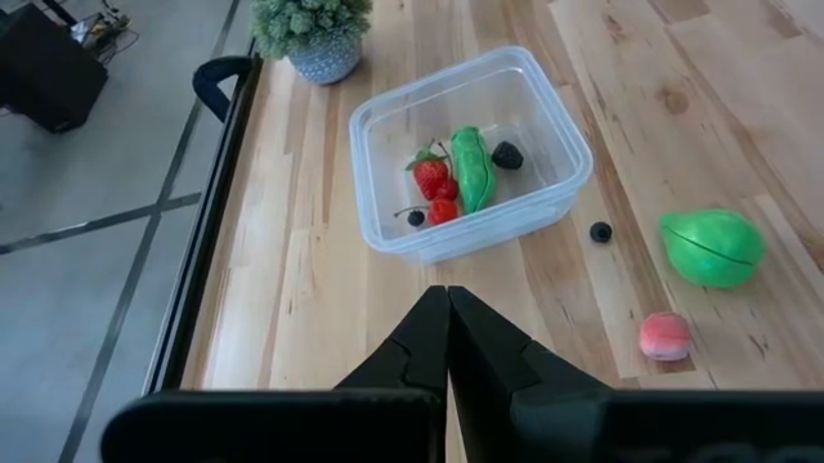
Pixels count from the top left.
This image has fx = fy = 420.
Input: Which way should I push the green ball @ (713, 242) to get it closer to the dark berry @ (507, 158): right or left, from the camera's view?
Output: Left
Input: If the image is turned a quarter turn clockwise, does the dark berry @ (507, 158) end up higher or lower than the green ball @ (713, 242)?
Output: Higher
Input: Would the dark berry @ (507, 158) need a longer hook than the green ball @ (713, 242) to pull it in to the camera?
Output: Yes
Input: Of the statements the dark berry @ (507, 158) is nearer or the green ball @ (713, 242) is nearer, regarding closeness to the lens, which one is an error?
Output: The dark berry is nearer
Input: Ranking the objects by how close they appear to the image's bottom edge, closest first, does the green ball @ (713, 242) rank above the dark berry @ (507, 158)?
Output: Yes
